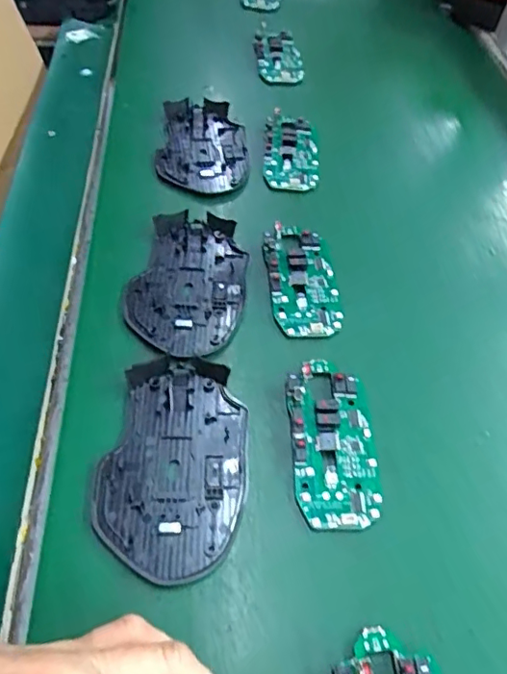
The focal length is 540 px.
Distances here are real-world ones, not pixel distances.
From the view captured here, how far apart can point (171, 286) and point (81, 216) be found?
9.1 cm

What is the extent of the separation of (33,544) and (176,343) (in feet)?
0.430

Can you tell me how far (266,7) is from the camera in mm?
585

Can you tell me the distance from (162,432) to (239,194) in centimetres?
20.9

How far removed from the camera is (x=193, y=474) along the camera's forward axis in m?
0.280

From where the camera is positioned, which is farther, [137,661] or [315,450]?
[315,450]

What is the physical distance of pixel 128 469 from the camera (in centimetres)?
27.6

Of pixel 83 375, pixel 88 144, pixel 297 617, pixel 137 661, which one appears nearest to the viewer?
pixel 137 661

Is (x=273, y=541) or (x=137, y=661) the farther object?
(x=273, y=541)

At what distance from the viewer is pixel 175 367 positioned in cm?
31.3

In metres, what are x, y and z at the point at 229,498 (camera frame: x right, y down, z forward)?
(-0.012, 0.082, 0.273)

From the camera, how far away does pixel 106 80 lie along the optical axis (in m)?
0.483

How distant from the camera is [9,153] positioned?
0.421m

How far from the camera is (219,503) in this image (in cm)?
27.1

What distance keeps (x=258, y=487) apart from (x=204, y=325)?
10.8 cm

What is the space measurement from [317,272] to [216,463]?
0.500 feet

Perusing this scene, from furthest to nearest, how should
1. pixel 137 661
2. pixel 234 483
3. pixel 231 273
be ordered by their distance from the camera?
pixel 231 273 > pixel 234 483 > pixel 137 661

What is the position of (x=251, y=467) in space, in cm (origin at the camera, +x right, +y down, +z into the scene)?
(-0.1, 7.0, 28.6)

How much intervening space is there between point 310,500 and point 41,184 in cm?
29.2

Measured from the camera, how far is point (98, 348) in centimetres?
32.4

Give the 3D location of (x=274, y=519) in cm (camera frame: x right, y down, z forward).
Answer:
(1.1, 9.3, 27.2)

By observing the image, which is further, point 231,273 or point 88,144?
point 88,144

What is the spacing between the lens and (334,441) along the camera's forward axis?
293 millimetres
